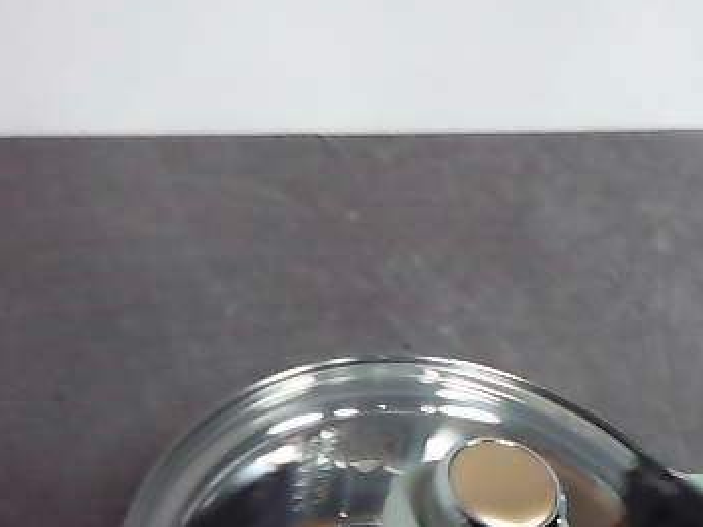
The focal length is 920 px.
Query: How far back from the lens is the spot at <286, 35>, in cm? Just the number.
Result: 79.0
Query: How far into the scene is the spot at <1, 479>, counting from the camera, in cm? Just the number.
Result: 49.6
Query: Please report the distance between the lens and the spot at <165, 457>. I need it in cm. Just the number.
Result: 35.1
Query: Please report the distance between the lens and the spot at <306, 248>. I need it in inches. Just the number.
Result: 27.9
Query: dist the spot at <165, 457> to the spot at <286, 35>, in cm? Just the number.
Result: 51.1
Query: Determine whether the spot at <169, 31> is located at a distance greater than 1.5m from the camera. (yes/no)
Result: No.
